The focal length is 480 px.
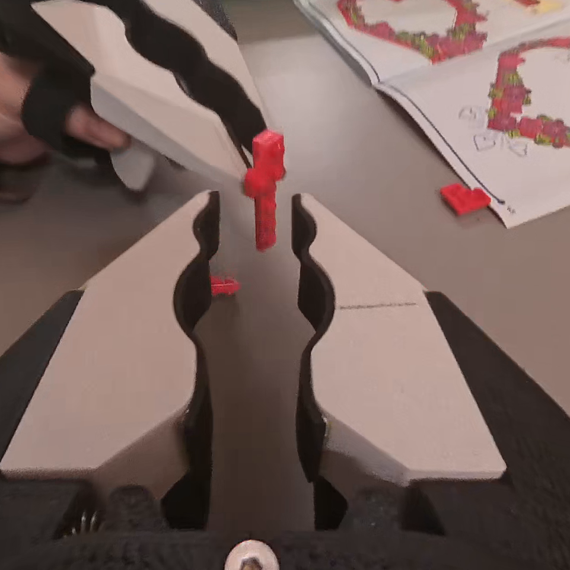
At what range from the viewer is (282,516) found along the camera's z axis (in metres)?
0.161

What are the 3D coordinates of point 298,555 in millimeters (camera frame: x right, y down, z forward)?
(1, 29, 55)

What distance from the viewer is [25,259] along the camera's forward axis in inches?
8.98

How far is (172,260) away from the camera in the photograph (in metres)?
0.102

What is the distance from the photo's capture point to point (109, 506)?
61 millimetres

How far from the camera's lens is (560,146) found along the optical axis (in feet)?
0.788

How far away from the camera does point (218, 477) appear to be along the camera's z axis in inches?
6.65

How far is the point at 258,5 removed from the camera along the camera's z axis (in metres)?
0.352

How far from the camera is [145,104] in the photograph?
0.149 m

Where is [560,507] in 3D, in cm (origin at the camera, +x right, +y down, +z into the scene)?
(3.4, 2.7, 6.5)

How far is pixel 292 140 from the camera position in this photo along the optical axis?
0.854 ft
